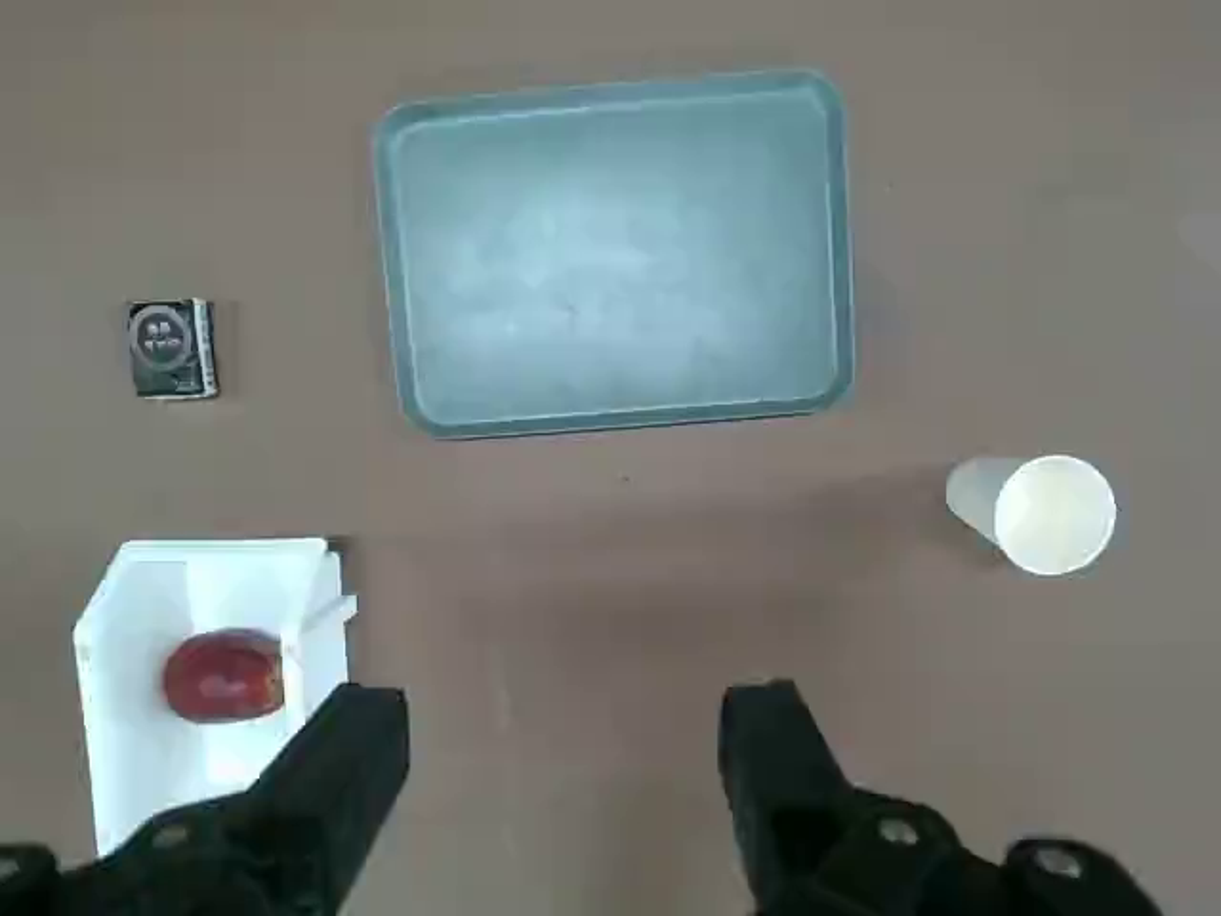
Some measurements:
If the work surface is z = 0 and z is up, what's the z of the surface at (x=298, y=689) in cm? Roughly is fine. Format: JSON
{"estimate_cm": 11}
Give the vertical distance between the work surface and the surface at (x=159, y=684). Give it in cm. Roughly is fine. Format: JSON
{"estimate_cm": 4}
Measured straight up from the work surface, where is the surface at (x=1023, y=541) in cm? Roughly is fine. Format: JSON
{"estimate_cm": 10}
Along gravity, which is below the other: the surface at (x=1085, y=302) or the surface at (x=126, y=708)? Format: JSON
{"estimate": "surface at (x=1085, y=302)"}
